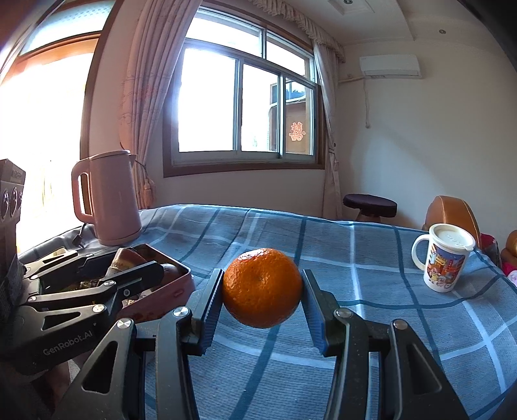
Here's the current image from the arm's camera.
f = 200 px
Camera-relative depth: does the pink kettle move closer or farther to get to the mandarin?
Closer
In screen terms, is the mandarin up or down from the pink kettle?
Down
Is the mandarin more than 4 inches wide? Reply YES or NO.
NO
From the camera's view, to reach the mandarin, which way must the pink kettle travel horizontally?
Right
